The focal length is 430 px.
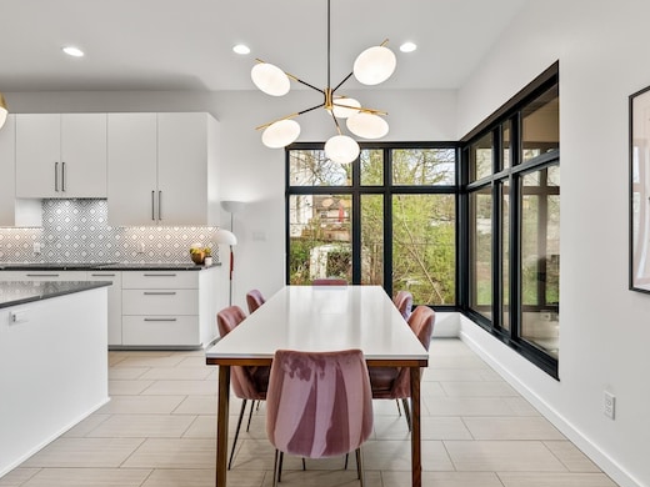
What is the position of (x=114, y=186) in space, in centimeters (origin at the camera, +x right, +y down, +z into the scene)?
(-227, -62, 472)

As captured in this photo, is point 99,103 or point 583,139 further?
point 99,103

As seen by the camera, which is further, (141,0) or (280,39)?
(280,39)

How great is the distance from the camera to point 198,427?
2777mm

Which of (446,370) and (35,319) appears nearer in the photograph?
(35,319)

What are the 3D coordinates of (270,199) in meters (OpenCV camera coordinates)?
(-0.64, -0.53, 5.10)

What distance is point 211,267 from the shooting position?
484cm

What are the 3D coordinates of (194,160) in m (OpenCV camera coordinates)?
(-1.40, -0.90, 4.67)

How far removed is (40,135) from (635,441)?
18.7 feet

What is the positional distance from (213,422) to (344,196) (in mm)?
3069

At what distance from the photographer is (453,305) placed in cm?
514

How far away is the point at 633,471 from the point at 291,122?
8.24ft

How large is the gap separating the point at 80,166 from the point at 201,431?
11.1ft

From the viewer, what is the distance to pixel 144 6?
3211 mm

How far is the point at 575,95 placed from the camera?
8.14ft

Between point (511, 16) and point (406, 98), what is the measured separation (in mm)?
1804

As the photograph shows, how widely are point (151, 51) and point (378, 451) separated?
3829 millimetres

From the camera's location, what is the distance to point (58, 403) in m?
2.68

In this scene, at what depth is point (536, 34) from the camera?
2924mm

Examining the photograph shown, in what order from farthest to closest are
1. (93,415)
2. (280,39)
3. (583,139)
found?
1. (280,39)
2. (93,415)
3. (583,139)

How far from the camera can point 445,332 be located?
5.05 meters

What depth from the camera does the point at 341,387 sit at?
158 cm

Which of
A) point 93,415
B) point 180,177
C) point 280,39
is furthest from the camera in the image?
point 180,177
